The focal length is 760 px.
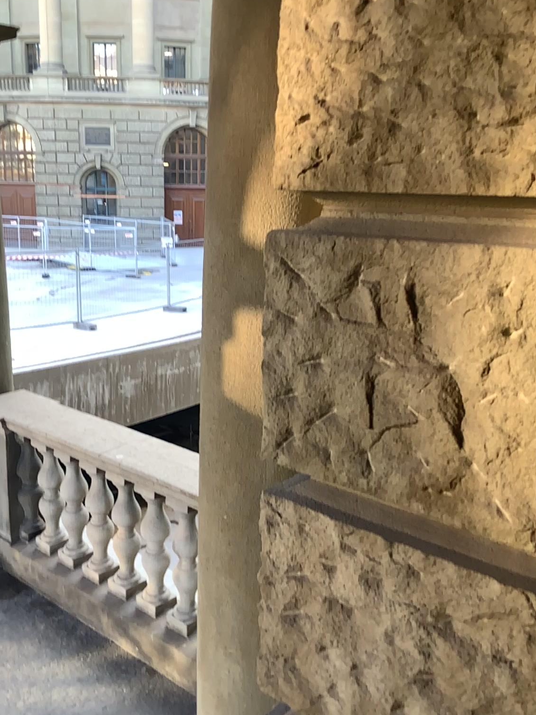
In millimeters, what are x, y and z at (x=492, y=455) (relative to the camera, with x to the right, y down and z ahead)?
(336, 146, 1147)

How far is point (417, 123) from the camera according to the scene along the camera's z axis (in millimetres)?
1143

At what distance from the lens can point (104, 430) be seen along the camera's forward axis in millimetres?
3938

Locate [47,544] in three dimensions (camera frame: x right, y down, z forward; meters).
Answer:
(-1.26, 1.06, 4.27)

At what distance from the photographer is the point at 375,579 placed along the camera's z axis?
4.40 ft

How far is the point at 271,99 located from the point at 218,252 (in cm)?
41

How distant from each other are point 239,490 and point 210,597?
0.38 meters

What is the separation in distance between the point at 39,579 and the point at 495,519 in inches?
140

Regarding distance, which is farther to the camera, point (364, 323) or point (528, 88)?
point (364, 323)

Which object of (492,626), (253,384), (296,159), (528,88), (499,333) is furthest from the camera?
(253,384)

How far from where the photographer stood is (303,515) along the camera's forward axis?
1.44m

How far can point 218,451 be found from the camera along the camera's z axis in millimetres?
2086

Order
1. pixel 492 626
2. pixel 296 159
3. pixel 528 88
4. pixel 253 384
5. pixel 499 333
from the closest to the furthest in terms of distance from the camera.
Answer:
pixel 528 88, pixel 499 333, pixel 492 626, pixel 296 159, pixel 253 384

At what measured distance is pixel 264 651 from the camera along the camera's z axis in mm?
1574

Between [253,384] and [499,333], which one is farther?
[253,384]

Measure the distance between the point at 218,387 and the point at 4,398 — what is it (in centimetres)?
280

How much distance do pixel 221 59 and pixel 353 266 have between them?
0.89m

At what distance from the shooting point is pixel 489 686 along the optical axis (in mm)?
1223

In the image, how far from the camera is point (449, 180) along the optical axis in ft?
3.71

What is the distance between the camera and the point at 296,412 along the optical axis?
137 cm

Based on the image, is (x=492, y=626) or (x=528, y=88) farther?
(x=492, y=626)

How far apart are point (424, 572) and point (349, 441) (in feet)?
0.81

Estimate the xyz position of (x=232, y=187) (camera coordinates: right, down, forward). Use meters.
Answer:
(-0.09, -0.43, 1.92)
